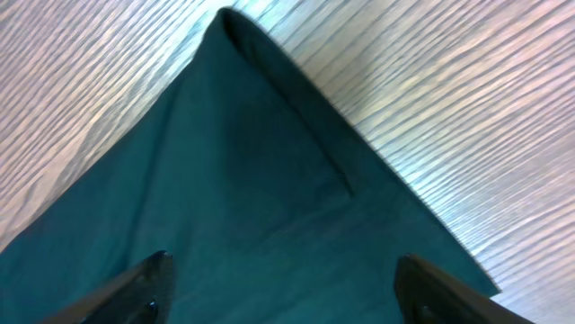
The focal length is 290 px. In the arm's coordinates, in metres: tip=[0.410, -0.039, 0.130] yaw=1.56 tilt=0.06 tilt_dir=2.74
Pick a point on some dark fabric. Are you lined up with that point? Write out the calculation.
Dark fabric: at (243, 184)
Spot straight below the gripper: (282, 141)
Gap right in the image: about -0.032 m
Gap up in the image: about -0.035 m
Image right, in the arm's axes = (cos(yaw), sin(yaw)) = (cos(1.56), sin(1.56)) = (0.011, 1.000)
Image up, in the arm's axes = (-sin(yaw), cos(yaw)) = (-1.000, 0.011)
Move = gap right * image right + gap up * image up = -0.032 * (0.011, 1.000) + (-0.035) * (-1.000, 0.011) = (0.035, -0.032) m
Target = tip + move = (0.410, -0.039) + (0.035, -0.032) = (0.445, -0.071) m
Distance to move = sqrt(0.035^2 + (-0.032)^2) = 0.047 m
Lined up (within 0.02 m)? 0.047 >= 0.02, so no
